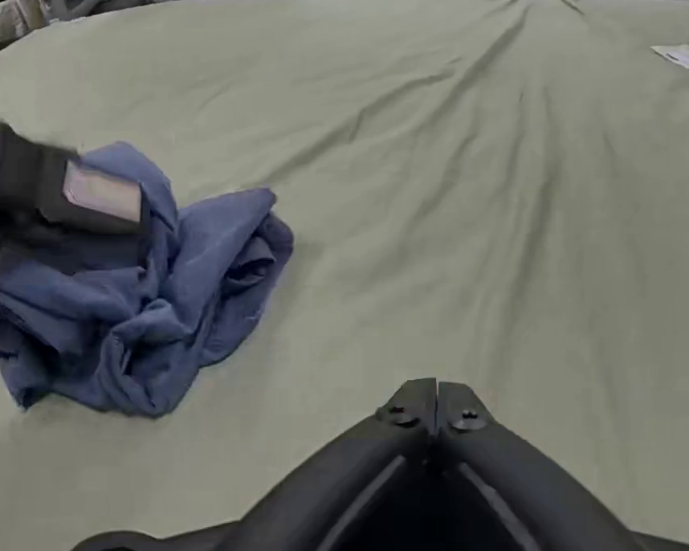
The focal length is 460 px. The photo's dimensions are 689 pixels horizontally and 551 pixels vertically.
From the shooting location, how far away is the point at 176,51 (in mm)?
671

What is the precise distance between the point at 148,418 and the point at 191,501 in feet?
0.173

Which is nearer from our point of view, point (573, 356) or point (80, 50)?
point (573, 356)

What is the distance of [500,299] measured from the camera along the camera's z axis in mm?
254

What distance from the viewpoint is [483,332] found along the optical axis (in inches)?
9.47

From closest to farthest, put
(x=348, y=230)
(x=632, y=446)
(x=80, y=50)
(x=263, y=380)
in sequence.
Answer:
1. (x=632, y=446)
2. (x=263, y=380)
3. (x=348, y=230)
4. (x=80, y=50)

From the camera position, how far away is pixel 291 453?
209mm

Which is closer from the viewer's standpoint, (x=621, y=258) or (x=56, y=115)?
(x=621, y=258)

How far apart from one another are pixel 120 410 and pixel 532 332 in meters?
0.228

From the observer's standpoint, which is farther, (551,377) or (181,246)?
(181,246)

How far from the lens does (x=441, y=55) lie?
0.530 m

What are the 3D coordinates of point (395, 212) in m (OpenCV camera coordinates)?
(0.036, -0.044, 0.319)

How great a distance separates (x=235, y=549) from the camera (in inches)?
2.44

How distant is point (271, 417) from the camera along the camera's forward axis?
22.3 cm

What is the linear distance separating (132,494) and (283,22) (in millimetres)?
751

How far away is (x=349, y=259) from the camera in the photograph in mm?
293

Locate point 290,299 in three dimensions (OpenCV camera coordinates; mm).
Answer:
(-33, 15, 276)

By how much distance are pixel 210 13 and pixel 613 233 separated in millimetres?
913

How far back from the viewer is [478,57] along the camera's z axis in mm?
516

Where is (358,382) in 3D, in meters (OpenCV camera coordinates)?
(0.006, 0.054, 0.231)

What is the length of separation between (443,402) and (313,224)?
0.234m

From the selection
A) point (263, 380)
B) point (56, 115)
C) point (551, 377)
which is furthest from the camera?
point (56, 115)

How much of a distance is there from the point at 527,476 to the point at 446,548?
0.034m
